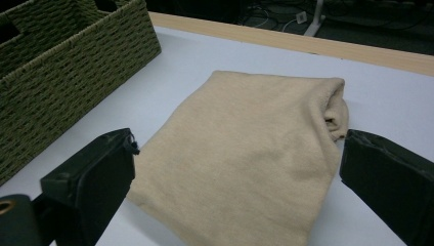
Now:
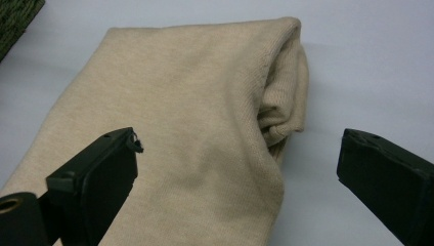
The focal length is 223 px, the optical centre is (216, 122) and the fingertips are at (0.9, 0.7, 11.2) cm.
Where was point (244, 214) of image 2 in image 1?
[311, 176]
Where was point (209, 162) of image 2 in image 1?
[289, 144]
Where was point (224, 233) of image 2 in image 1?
[295, 188]
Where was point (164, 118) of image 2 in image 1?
[257, 120]
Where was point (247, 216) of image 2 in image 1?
[312, 178]
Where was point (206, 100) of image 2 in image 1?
[285, 113]
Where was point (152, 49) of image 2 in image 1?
[248, 84]
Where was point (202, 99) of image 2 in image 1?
[282, 113]
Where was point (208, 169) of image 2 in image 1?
[288, 148]
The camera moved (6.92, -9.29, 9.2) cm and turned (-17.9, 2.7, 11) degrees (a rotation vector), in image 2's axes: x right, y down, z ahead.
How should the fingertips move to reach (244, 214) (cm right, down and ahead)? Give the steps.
Match in image 1: (311, 176)
Lens distortion: small
With the camera's turn undone = (311, 176) rotated by (17.9, -2.7, -11) degrees = (299, 88)
Parallax in y = 88 − 214 = -126 px
Pixels from centre = 88 − 122 = -34 px
Depth = (focal length × move down − pixels from centre × move ahead) ÷ parallax = (223 × (-9.29) − (-34) × 9.2) ÷ (-126) = (-2071.67 − (-312.8)) ÷ (-126) = -1758.87 ÷ (-126) = 14.0 cm
Right of the camera = (x − centre x) × depth ÷ focal length = (244 − 216) × 14.0 ÷ 223 = 1.8 cm
Down from the camera = (y − centre y) × depth ÷ focal length = (214 − 122) × 14.0 ÷ 223 = 5.8 cm
Offset = (right, down, depth) − fingertips = (1.8, 5.8, 14.0) − (0.9, 0.7, 11.2) = (0.9, 5.1, 2.8) cm
Between the fingers? no
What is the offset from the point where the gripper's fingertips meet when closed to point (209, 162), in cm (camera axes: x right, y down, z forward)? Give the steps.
Match in image 1: (289, 144)
Lens distortion: small
With the camera's turn undone = (289, 144) rotated by (17.9, -2.7, -11) degrees = (275, 60)
Parallax in y = 60 − 162 = -102 px
Pixels from centre = 60 − 122 = -62 px
Depth = (focal length × move down − pixels from centre × move ahead) ÷ parallax = (223 × (-9.29) − (-62) × 9.2) ÷ (-102) = (-2071.67 − (-570.4)) ÷ (-102) = -1501.27 ÷ (-102) = 14.7 cm
Right of the camera = (x − centre x) × depth ÷ focal length = (209 − 216) × 14.7 ÷ 223 = -0.5 cm
Down from the camera = (y − centre y) × depth ÷ focal length = (162 − 122) × 14.7 ÷ 223 = 2.6 cm
Offset = (right, down, depth) − fingertips = (-0.5, 2.6, 14.7) − (0.9, 0.7, 11.2) = (-1.4, 1.9, 3.5) cm
Between the fingers? no
